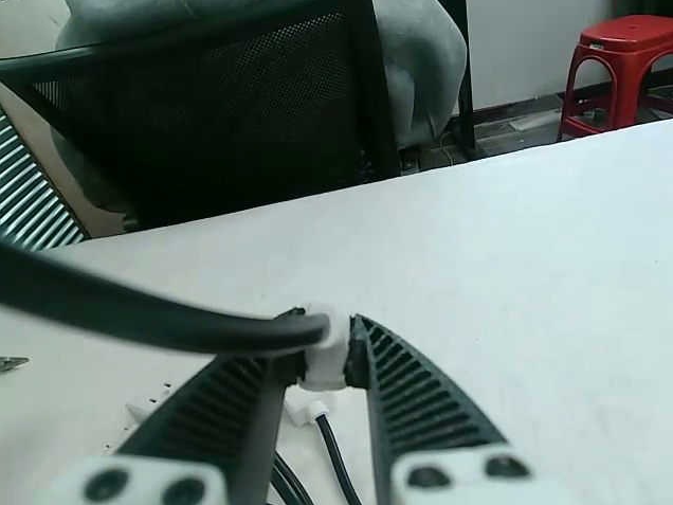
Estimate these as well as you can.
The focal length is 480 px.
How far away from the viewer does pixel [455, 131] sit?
2.029 metres.
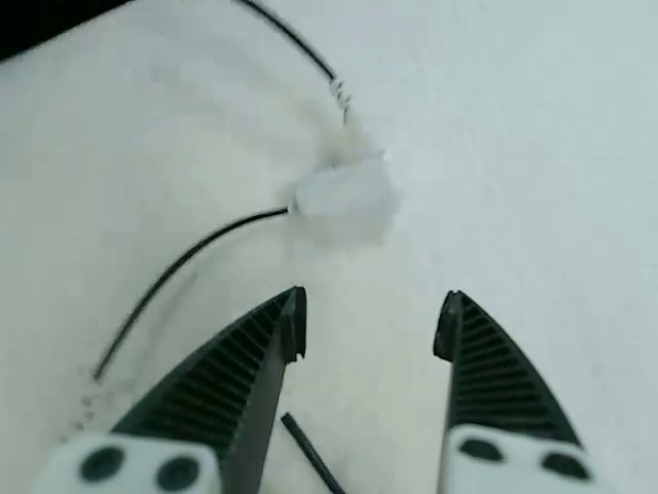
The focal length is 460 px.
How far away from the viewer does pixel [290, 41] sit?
0.255 metres.
